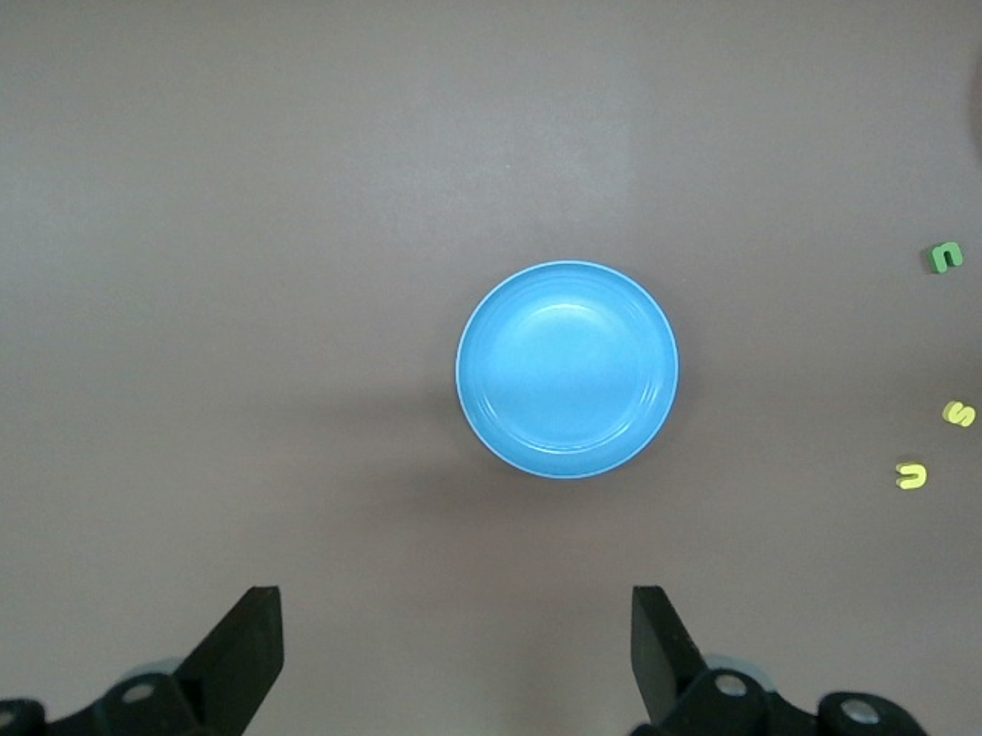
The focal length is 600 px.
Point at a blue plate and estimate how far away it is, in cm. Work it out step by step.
Pixel: (568, 353)
Endpoints: (456, 369), (677, 369)
Span in pixels = 677 − 456 = 221 px
Real span ≈ 19.7 cm
Depth = focal length × real span / span in pixels = 600 × 19.7 / 221 = 53.5 cm
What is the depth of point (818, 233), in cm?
52.7
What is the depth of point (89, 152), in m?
0.523
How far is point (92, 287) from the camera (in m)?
0.544
